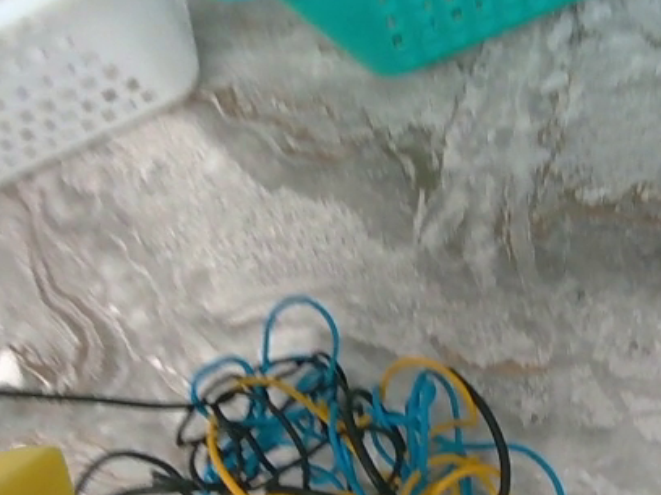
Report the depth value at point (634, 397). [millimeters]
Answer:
Maybe 188 mm.
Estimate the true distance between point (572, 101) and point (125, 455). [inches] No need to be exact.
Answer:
Around 8 in, point to point.
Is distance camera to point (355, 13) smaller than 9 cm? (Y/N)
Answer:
N
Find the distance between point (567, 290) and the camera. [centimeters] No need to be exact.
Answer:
Its depth is about 21 cm.
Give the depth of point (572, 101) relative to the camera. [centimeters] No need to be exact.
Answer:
Its depth is about 23 cm.
